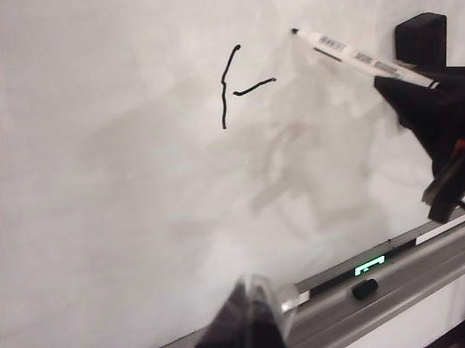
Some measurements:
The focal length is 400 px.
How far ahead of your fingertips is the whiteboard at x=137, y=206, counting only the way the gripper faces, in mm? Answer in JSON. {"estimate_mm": 191}
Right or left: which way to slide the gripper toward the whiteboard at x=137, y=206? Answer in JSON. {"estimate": "left"}
